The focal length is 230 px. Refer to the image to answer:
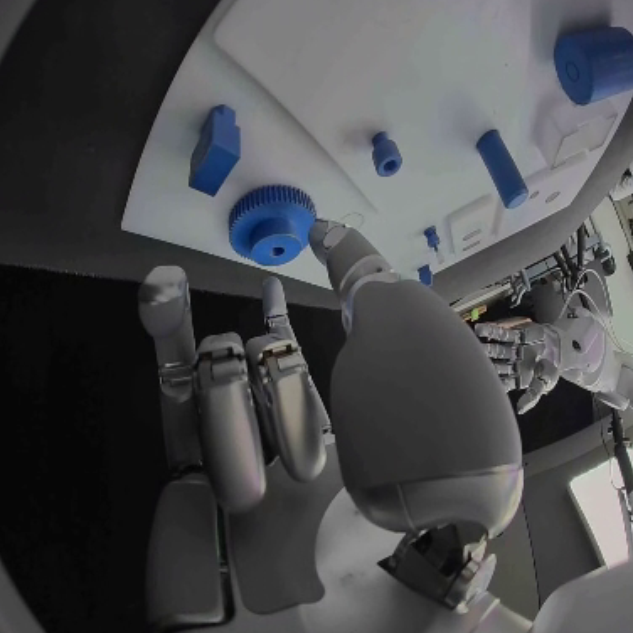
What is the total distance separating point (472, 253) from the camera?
30.2 centimetres

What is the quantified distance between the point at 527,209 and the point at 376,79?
0.913 ft

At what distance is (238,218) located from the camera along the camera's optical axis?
124mm

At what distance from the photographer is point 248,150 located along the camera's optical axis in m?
0.099

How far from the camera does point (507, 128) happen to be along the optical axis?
0.284 feet

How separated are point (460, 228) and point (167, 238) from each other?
26.9 cm

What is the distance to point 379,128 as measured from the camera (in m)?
0.088

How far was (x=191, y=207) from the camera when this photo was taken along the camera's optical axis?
121 millimetres

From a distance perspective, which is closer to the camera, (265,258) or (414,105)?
(414,105)

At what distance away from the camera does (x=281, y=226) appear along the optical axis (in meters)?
0.132

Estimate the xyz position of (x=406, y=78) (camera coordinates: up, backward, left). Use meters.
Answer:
(0.076, -0.066, -0.034)

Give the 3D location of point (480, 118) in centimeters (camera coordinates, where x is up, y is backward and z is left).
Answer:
(8.4, -8.2, -8.5)

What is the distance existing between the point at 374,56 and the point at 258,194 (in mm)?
84

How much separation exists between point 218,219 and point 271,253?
4.1 centimetres

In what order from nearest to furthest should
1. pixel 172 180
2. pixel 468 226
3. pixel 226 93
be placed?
pixel 226 93, pixel 172 180, pixel 468 226

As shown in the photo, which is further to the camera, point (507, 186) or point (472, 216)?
point (472, 216)

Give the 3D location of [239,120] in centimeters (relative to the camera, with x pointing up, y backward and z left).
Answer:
(6.9, -8.4, 3.5)

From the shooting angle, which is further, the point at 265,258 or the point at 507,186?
the point at 265,258

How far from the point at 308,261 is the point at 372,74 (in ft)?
0.523

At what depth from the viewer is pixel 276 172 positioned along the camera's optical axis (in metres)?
0.116

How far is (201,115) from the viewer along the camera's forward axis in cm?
7.6

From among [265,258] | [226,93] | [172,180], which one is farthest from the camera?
[265,258]

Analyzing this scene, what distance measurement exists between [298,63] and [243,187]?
7.1 centimetres
